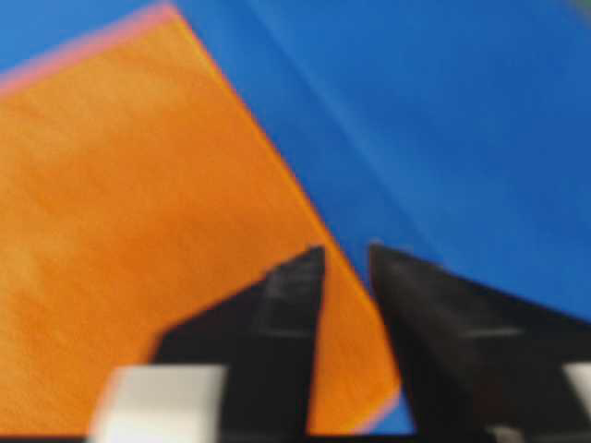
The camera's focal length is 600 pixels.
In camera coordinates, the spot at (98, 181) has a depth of 12.8in.
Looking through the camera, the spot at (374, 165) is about 12.6in away.
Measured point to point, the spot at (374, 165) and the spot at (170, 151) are 4.4in apart.
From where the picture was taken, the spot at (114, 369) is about 11.2in away.
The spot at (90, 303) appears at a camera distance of 11.7in.
